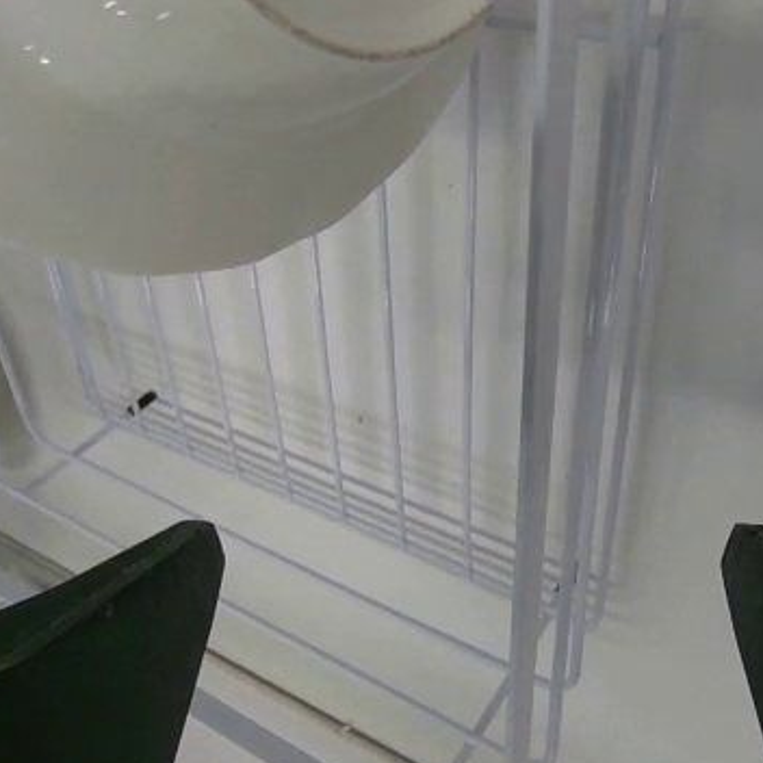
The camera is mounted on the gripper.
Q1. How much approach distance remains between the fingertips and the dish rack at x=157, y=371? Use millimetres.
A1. 204 mm

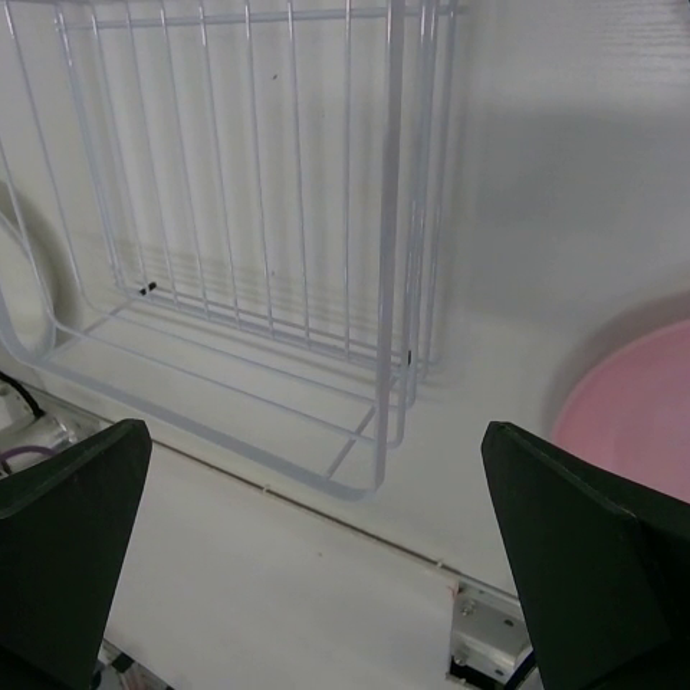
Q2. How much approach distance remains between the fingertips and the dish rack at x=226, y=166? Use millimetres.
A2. 255 mm

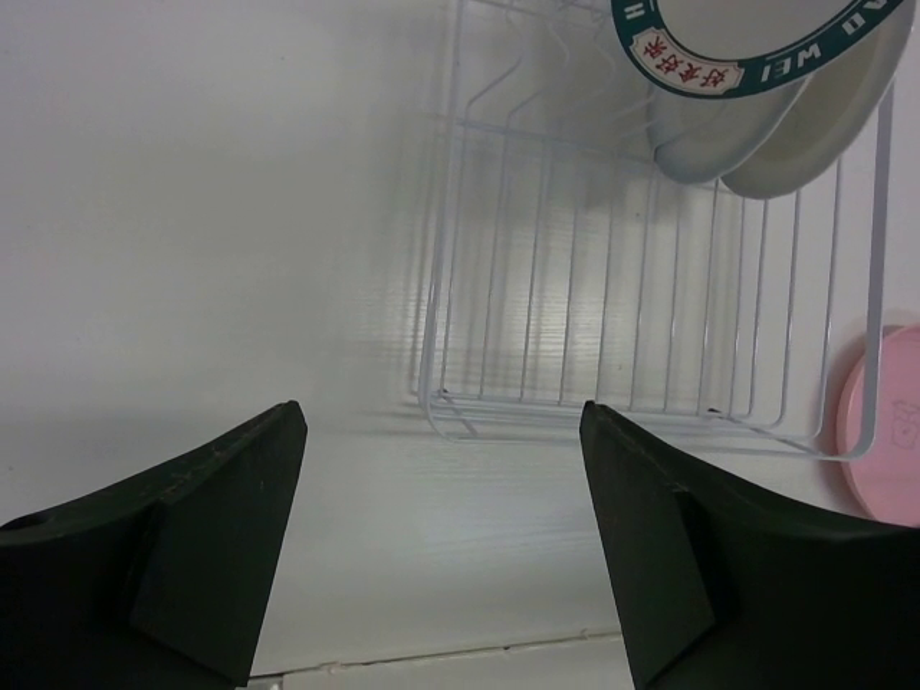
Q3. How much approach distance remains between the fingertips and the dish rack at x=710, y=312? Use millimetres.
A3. 243 mm

